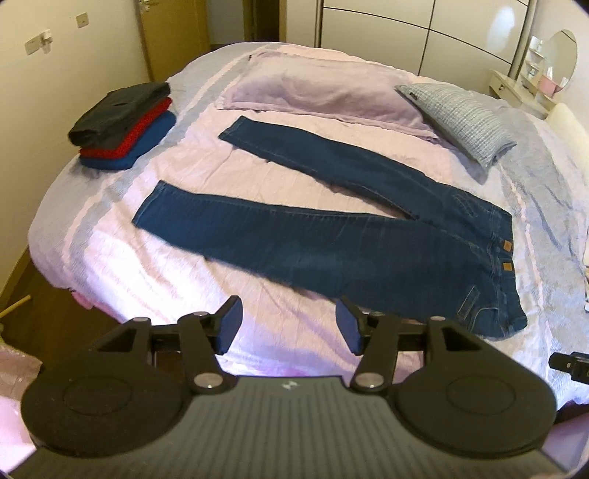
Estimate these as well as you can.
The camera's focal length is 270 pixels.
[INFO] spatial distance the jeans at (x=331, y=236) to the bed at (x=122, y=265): 0.402m.
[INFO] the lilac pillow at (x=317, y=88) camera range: 0.800m.
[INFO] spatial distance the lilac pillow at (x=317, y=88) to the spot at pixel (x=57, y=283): 0.934m.
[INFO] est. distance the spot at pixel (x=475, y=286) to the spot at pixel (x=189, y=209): 0.605m.
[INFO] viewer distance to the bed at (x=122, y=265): 0.448m.
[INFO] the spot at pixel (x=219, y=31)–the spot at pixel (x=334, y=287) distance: 3.468m.
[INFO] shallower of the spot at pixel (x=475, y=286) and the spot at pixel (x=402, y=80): The spot at pixel (x=475, y=286).
